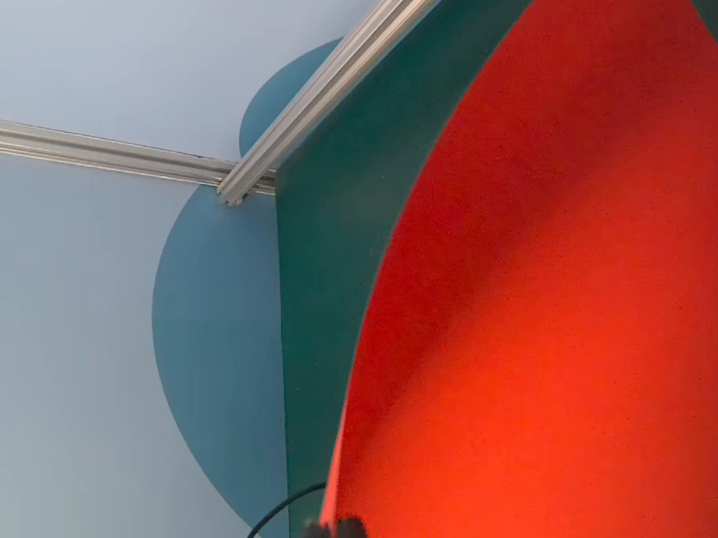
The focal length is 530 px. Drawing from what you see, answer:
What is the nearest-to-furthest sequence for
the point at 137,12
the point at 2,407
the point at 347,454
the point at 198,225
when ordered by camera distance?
the point at 347,454 → the point at 137,12 → the point at 2,407 → the point at 198,225

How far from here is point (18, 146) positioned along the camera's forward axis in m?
0.71

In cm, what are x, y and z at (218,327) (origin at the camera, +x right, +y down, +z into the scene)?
(-23.1, 8.7, 84.1)

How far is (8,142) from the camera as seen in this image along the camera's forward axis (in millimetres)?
705

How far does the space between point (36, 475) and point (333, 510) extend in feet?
2.42

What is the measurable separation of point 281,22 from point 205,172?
0.34 meters

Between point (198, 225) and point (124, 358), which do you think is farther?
point (198, 225)

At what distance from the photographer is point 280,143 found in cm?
72.3

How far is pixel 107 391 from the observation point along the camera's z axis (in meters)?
0.74

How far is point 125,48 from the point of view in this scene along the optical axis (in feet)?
1.95

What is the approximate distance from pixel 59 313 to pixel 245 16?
1.532ft

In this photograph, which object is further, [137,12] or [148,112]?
[148,112]

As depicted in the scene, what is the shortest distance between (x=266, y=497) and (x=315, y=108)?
0.56 m

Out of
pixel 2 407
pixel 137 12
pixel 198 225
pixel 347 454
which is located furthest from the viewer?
pixel 198 225

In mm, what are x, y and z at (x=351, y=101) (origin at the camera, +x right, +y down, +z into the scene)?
(-12, -217, 719)

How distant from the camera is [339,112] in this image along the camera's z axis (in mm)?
744

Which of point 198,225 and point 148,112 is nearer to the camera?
point 148,112

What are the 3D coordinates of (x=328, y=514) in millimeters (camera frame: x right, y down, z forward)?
(-6, 45, 105)

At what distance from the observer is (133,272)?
31.05 inches

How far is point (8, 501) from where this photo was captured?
0.65 meters

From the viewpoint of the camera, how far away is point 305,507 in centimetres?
75.7

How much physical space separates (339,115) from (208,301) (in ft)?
1.14

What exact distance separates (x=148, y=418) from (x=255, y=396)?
0.17m
